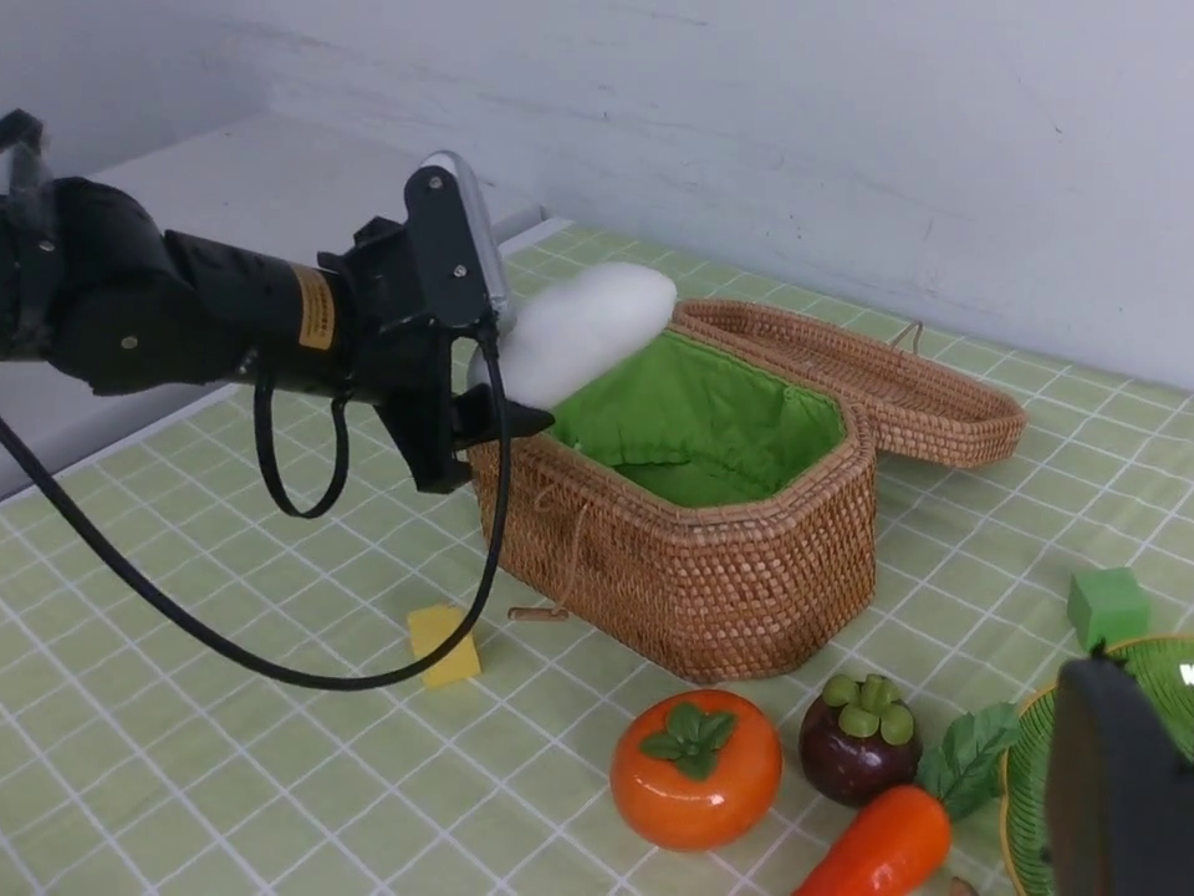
Q1. Let me know whether the mangosteen at [861, 748] exceeds 4 cm in width.
A1. Yes.

Q2. What distance separates the mangosteen at [861, 748] from the camera, in centimeters?
A2. 57.1 cm or so.

Q3. distance from camera to the carrot at [882, 860], in centimeters?
A3. The carrot at [882, 860] sits about 53.0 cm away.

Q4. Estimate how far from the lens the basket at [949, 421] is. Give it in centimeters.
A4. Depth: 72.3 cm.

